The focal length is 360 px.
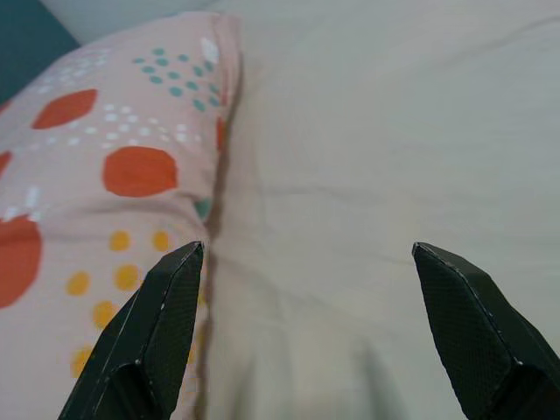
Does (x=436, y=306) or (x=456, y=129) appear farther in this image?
(x=456, y=129)

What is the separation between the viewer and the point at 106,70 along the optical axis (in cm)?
35.9

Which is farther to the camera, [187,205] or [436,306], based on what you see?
[187,205]

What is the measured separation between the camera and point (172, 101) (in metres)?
0.356

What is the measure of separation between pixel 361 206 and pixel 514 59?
0.229 metres

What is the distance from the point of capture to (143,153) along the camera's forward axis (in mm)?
288

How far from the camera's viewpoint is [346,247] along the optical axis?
28.4 centimetres

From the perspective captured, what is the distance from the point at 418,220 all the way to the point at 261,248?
136 millimetres

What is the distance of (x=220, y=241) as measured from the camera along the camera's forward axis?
0.348m

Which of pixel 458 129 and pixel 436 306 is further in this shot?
pixel 458 129

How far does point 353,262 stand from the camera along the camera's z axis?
271mm

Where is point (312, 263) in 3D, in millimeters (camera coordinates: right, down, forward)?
(26, 46, 286)

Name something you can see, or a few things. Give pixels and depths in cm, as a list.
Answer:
- cream sheet (385,167): 32.6 cm
- pillow (96,174): 25.8 cm

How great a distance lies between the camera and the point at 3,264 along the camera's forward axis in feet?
0.680

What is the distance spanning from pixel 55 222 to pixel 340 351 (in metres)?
0.201

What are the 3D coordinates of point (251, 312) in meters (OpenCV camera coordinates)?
(-0.023, 0.084, 0.278)

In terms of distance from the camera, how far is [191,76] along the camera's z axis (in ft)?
1.327

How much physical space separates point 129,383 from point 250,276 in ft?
0.778
